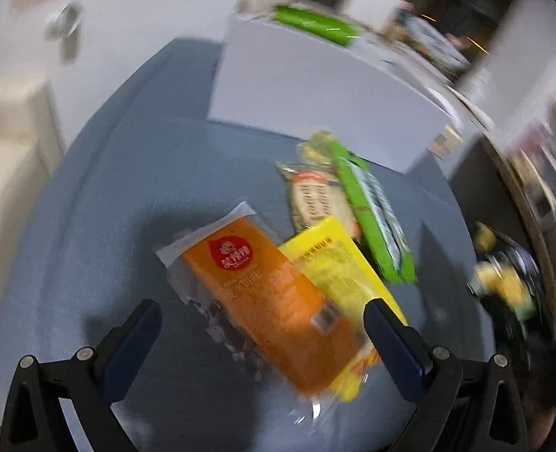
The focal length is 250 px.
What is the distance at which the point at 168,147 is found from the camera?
0.652 feet

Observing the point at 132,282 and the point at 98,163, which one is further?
the point at 98,163

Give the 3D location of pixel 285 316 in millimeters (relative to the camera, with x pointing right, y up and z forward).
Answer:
(5, -52, 134)

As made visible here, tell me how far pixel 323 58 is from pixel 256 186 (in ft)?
0.444

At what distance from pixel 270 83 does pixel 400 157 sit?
0.201 m

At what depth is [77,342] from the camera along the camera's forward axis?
3.86 inches

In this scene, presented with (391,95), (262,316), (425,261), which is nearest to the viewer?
(262,316)

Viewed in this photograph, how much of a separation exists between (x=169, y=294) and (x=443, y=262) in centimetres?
30.7

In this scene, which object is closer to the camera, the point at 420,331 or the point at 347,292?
the point at 347,292

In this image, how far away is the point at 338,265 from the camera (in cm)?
17.7

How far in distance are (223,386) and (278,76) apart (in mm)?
250

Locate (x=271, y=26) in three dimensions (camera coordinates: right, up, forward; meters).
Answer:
(-0.003, 0.165, 0.154)

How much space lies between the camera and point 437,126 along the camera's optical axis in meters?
0.247

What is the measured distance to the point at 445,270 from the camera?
258 mm

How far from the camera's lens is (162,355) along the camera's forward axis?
118mm

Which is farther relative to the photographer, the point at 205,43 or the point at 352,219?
the point at 205,43

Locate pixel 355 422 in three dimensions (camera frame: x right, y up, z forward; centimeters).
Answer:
(6.0, -14.4, 13.2)

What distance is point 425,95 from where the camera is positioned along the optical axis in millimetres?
278

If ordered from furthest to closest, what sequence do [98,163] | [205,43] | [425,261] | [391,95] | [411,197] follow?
[205,43] → [411,197] → [425,261] → [391,95] → [98,163]

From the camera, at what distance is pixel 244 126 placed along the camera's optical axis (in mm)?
249

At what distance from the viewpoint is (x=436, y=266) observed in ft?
0.830

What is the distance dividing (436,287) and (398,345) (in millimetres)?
215

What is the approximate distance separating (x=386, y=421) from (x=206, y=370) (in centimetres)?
15.0
